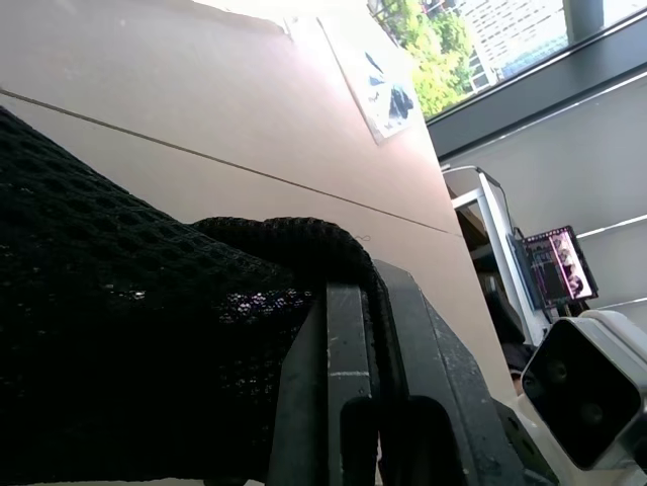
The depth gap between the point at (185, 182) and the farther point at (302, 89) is 165 mm.
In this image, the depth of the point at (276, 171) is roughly 286 mm.
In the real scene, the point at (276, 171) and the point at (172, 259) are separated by 211 mm, point to point.
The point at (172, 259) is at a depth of 83 mm.
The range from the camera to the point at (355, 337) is 67 mm.
